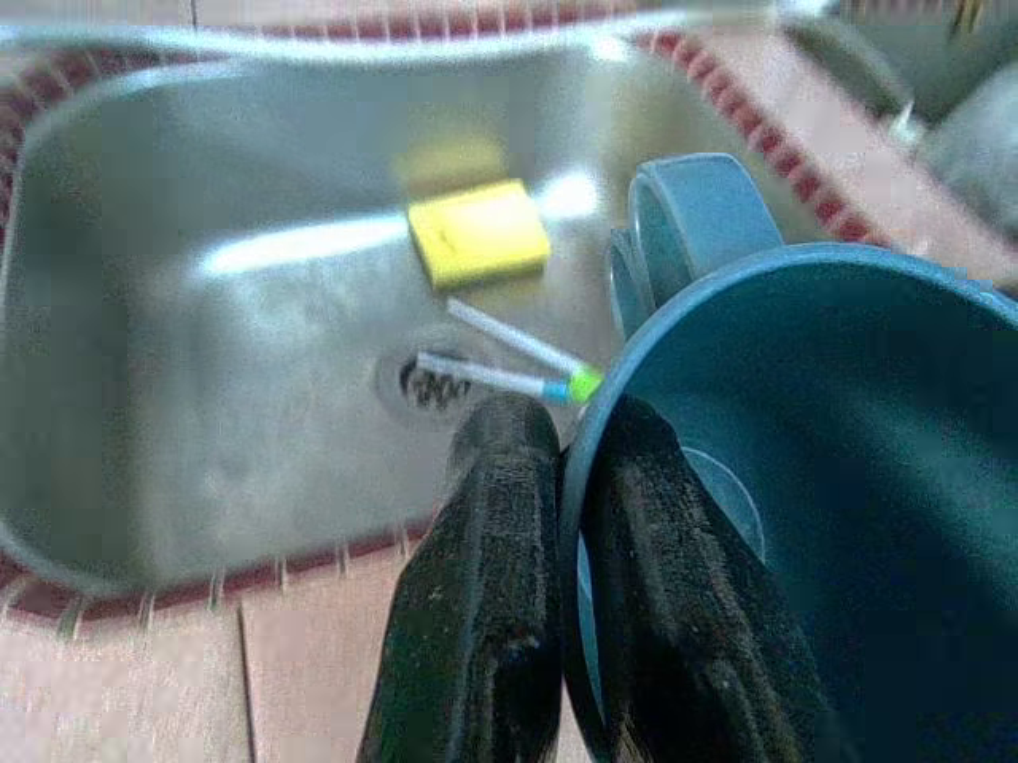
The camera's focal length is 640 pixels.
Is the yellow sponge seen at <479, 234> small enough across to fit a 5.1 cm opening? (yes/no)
no
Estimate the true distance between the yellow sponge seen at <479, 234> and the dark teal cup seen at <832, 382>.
Close to 40.8 cm.
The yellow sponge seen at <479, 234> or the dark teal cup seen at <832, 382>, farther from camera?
The yellow sponge is the farther one.
